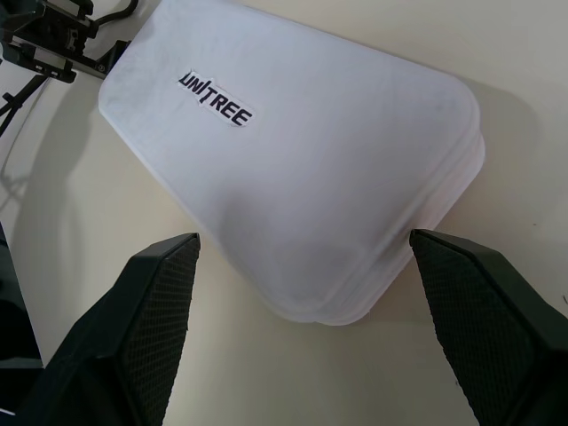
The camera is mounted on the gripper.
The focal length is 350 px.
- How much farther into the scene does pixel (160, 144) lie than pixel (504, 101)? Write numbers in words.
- forty-six millimetres
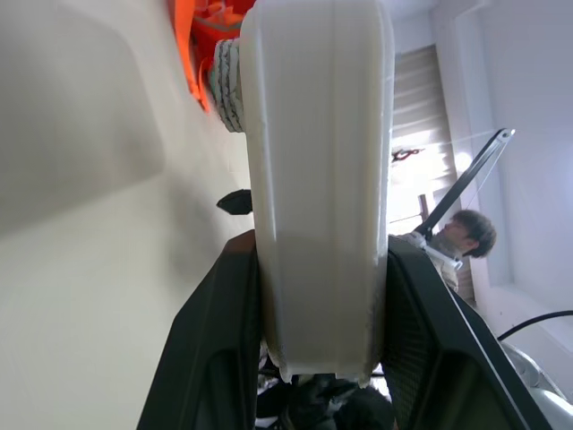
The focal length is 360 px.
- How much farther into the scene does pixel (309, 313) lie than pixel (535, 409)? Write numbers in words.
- twenty-two millimetres
